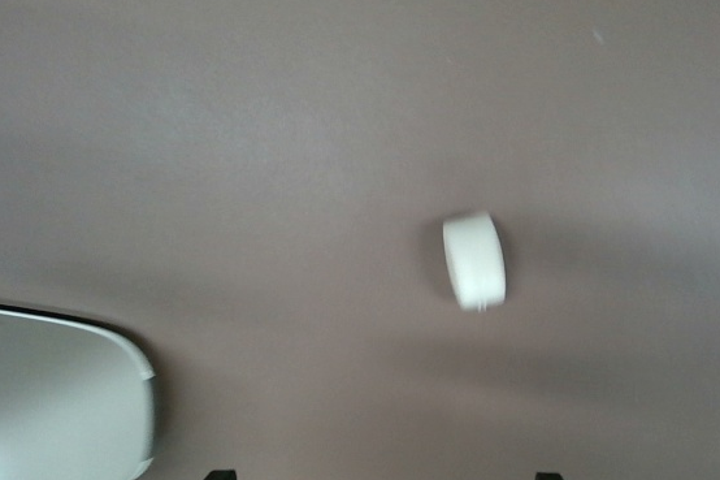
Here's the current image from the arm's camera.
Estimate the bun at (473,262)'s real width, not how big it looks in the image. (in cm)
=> 3.9 centimeters
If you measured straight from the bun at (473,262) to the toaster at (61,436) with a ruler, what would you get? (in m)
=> 0.289 meters
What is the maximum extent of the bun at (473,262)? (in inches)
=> 2.7 inches
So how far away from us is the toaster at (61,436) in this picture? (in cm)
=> 31.8 centimeters
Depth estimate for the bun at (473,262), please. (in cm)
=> 34.2 centimeters
